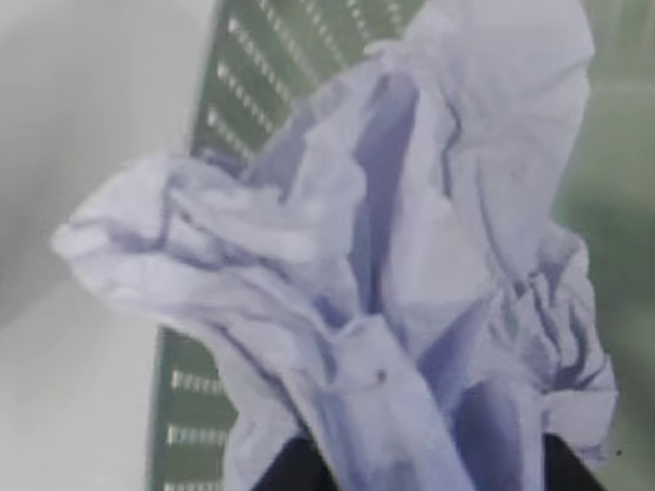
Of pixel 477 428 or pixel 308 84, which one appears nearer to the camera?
pixel 477 428

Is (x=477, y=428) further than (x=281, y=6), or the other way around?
(x=281, y=6)

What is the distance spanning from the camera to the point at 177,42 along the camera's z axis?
306 millimetres

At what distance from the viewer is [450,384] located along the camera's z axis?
0.102 meters

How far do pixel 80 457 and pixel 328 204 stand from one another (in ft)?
0.650

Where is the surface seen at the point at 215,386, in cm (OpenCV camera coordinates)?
(-2.5, 3.1, 20.2)

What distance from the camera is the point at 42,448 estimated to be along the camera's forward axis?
28.0cm

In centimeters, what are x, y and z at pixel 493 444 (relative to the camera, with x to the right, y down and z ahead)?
(1.9, 2.3, 9.9)

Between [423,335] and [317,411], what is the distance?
1.5 cm

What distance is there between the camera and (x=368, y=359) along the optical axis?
3.83 inches

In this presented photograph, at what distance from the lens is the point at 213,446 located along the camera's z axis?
0.652 feet

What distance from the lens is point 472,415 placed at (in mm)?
102

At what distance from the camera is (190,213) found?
10.7 centimetres

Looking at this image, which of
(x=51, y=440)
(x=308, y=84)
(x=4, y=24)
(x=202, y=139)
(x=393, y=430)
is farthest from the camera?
(x=4, y=24)

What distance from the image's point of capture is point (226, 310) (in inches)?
4.14

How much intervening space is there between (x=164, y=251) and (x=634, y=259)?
0.585 ft

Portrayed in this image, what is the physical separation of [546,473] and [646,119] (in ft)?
0.607
